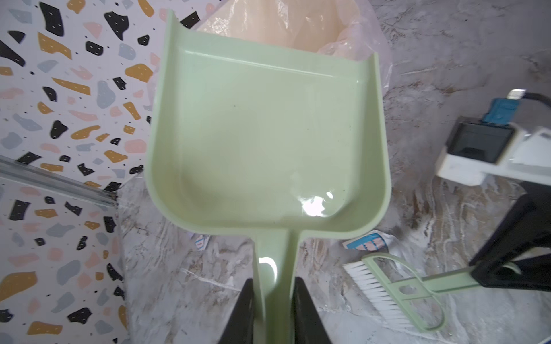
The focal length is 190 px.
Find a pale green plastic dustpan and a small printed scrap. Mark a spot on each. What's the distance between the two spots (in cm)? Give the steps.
Pale green plastic dustpan: at (267, 165), depth: about 11.8 cm
Small printed scrap: at (201, 240), depth: about 44.7 cm
Difference in the image plane: about 20.9 cm
Depth difference = 44.7 - 11.8 = 32.9 cm
Total distance = sqrt(difference in the image plane^2 + depth difference^2) = sqrt(20.9^2 + 32.9^2) = 39.0 cm
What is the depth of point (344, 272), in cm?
34.0
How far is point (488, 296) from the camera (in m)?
0.27
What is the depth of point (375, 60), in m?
0.12
